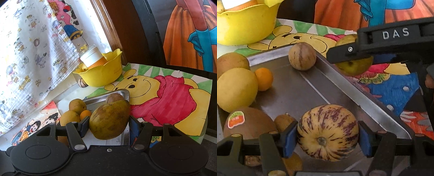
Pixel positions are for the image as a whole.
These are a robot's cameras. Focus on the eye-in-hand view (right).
Q: I want the one farther from the camera, the small orange fruit at 263,79 or the sticker at 236,119.
A: the small orange fruit
Q: I want the one farther from the camera, the round striped melon at 328,132 or the metal tray at 344,82.
A: the metal tray
Q: I want the one farther from the camera, point 230,110 or point 361,11.
A: point 361,11
Q: I want the one farther from the camera, point 325,71 or point 333,3.
A: point 333,3
Q: I want the one farther from the camera, point 347,80 or point 400,142.
A: point 347,80
Q: Camera distance of point 402,5?
A: 61.4 centimeters
